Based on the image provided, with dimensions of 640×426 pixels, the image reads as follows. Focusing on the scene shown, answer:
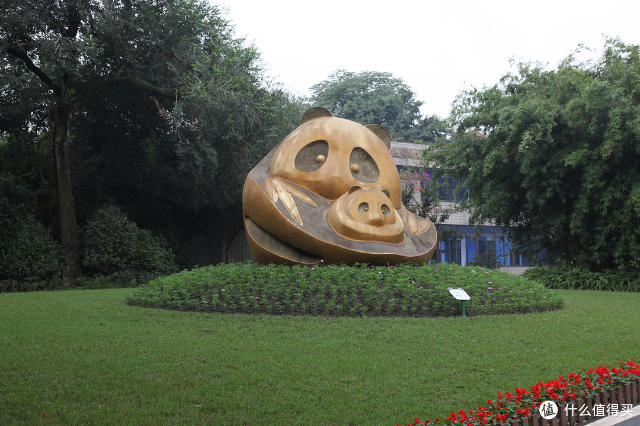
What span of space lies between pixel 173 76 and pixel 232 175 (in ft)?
12.6

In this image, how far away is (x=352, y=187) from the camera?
10.5 m

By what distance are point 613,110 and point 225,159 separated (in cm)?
1202

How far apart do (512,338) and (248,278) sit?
4.91m

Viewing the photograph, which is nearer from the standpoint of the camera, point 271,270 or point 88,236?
point 271,270

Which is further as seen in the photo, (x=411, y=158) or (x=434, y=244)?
(x=411, y=158)

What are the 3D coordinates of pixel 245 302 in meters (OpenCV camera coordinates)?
(-1.24, 1.48, 8.98)

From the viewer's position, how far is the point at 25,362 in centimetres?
561

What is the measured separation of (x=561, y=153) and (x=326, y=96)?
94.4 feet

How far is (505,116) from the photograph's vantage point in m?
16.6

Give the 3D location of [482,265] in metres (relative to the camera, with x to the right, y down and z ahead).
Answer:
(7.60, 2.46, 25.56)

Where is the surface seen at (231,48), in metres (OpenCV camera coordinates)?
(-3.11, -5.80, 19.14)

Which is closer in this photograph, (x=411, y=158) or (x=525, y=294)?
(x=525, y=294)

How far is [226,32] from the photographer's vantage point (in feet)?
67.1

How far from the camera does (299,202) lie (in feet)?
35.0

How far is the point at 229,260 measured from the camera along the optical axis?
82.6 ft

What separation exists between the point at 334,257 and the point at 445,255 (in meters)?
21.7

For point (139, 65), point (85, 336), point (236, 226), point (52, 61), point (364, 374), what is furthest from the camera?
point (236, 226)

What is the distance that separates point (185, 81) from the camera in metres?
17.0

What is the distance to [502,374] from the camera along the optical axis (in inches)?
208

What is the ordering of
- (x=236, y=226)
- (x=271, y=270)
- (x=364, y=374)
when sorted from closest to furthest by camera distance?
(x=364, y=374) → (x=271, y=270) → (x=236, y=226)

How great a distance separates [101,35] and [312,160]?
9326mm

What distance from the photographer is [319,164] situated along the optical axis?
11234 millimetres
